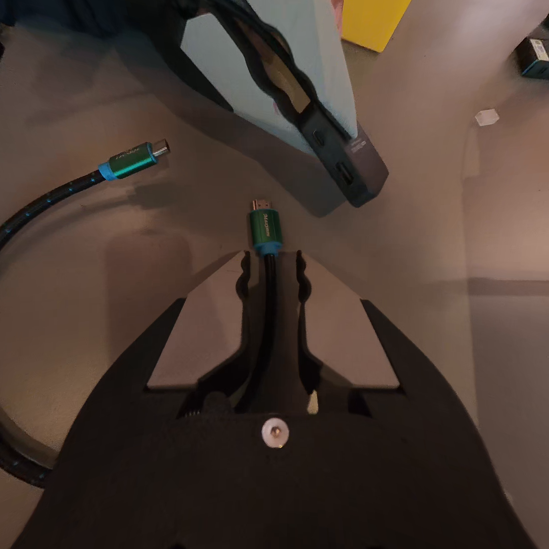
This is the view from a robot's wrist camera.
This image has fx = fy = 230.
larger camera distance point 12,129 or the switch at 358,146 = point 12,129
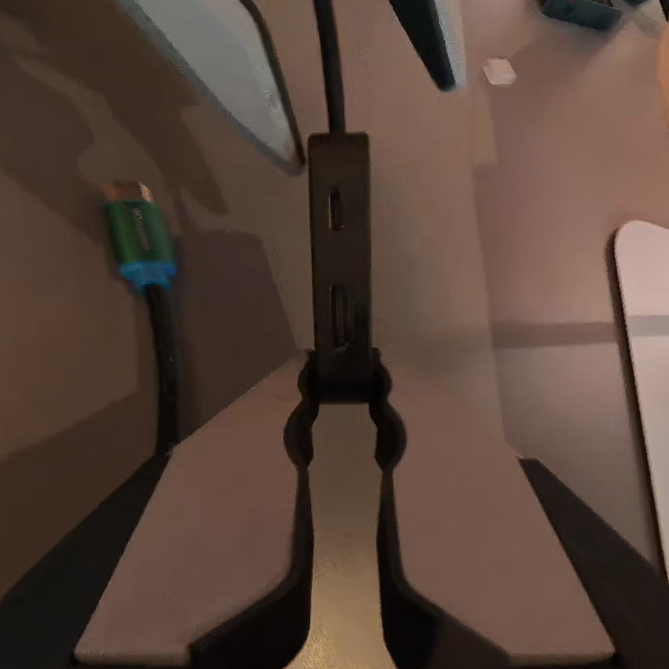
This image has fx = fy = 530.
larger camera distance point 135,162 or point 248,118 = point 135,162
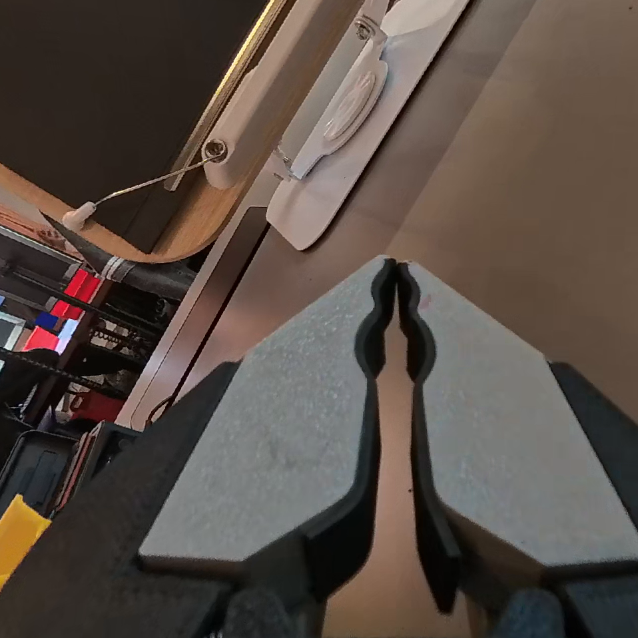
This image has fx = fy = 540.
larger camera distance point 629,158 or the white stand at 368,102 = the white stand at 368,102
